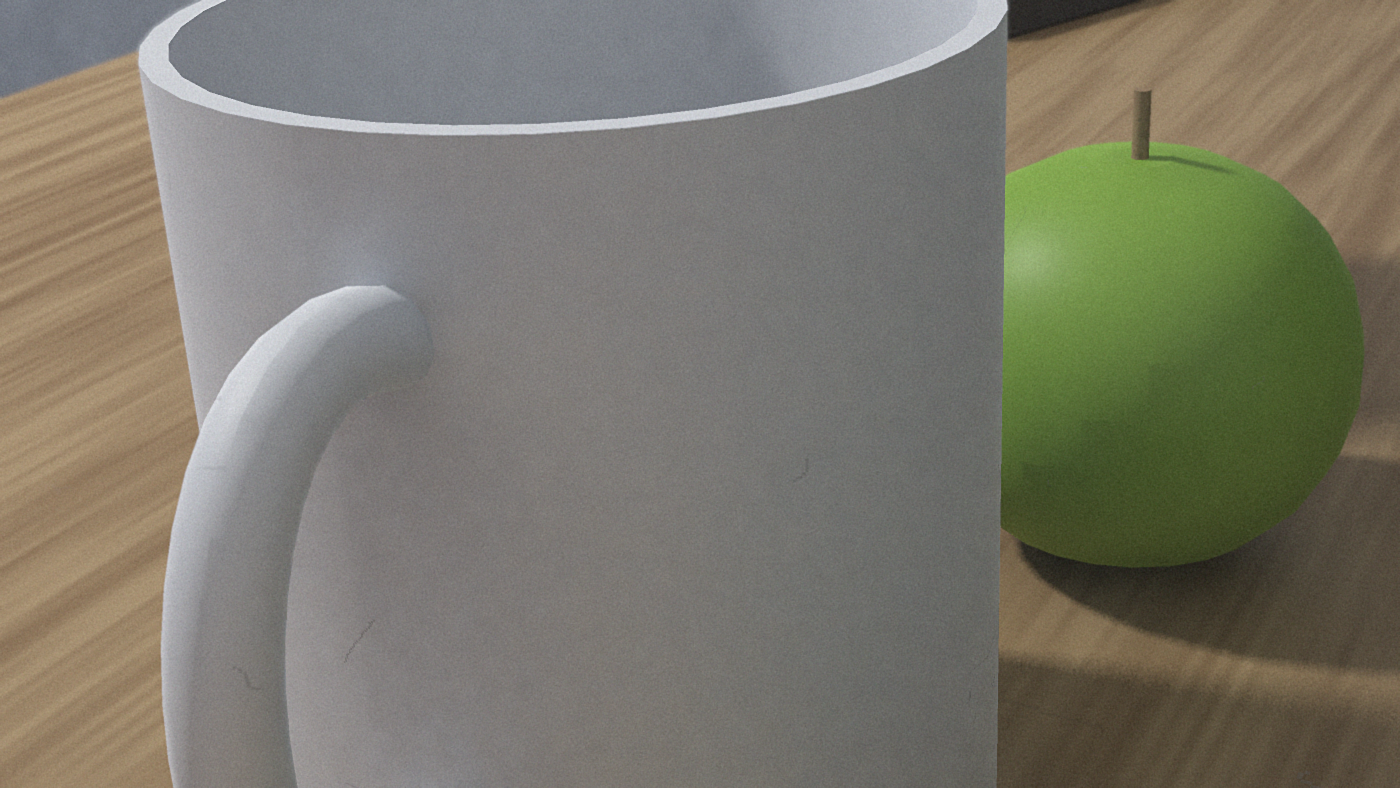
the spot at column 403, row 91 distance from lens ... 10 inches
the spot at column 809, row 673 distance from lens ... 8 inches
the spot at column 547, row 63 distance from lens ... 10 inches
